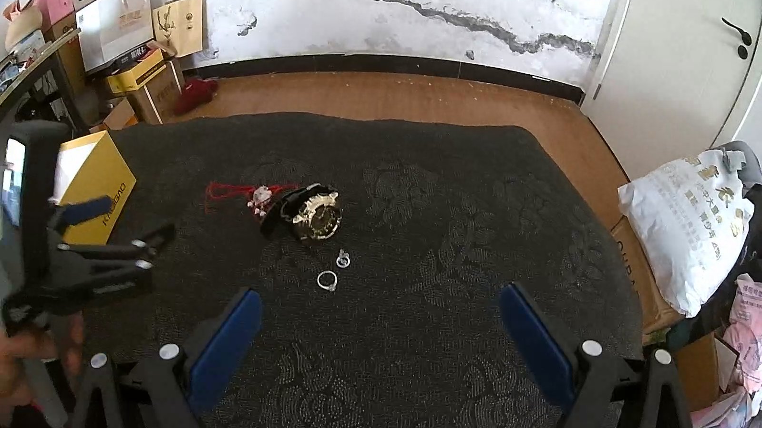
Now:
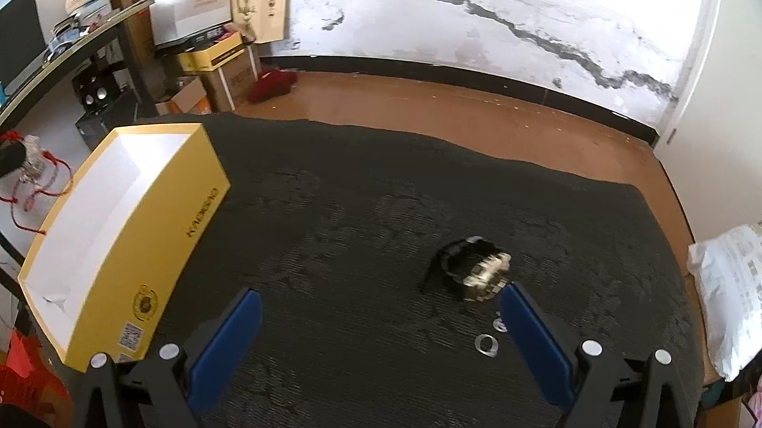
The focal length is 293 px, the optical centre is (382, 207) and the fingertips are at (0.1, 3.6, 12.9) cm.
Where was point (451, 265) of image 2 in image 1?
[288, 210]
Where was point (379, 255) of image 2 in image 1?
[239, 213]
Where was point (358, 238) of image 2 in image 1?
[225, 202]
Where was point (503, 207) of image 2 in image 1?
[355, 158]
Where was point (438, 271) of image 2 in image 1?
[282, 218]
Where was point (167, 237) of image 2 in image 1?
[85, 228]
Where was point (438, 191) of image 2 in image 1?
[295, 154]
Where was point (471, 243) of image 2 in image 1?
[309, 189]
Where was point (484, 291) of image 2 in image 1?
[317, 228]
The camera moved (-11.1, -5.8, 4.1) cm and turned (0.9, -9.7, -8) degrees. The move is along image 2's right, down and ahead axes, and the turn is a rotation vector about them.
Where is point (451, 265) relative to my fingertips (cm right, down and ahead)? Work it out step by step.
In image 1: (288, 210)
Lens distortion: small
With the camera's turn undone = (288, 210) rotated by (-0.9, 9.7, 8) degrees = (340, 205)
Parallax in x = 340 - 451 = -111 px
Pixels from centre = 340 - 382 = -42 px
Depth = (focal length * move right - pixels from centre * move ahead) / parallax = (293 * (-11.1) - (-42) * 4.1) / (-111) = (-3252.3 - (-172.2)) / (-111) = -3080.1 / (-111) = 27.7 cm
Right of the camera: about 6.7 cm
Down from the camera: about 5.7 cm
Offset = (right, down, depth) - fingertips = (6.7, 5.7, 27.7) - (0.1, 3.6, 12.9) = (6.6, 2.1, 14.8) cm
Between the fingers? no
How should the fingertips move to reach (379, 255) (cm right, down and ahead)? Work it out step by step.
In image 1: (239, 213)
Lens distortion: too large to triangulate
Depth: about 30.3 cm
Right of the camera = (x - centre x) * depth / focal length = (379 - 382) * 30.3 / 293 = -0.3 cm
Down from the camera = (y - centre y) * depth / focal length = (255 - 207) * 30.3 / 293 = 5.0 cm
Offset = (right, down, depth) - fingertips = (-0.3, 5.0, 30.3) - (0.1, 3.6, 12.9) = (-0.4, 1.4, 17.4) cm
Between the fingers? no
